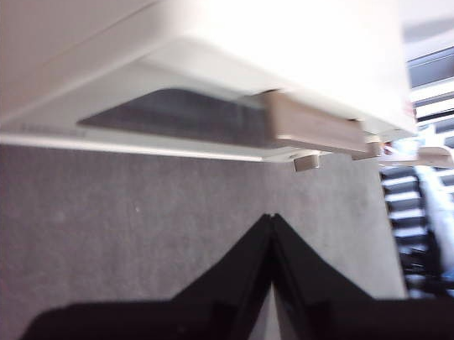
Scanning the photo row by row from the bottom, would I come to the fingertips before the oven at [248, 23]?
yes

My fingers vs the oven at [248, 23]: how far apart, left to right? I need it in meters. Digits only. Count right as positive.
-0.010

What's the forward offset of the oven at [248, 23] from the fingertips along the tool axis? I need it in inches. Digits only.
2.5

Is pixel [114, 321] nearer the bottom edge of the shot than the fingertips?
yes

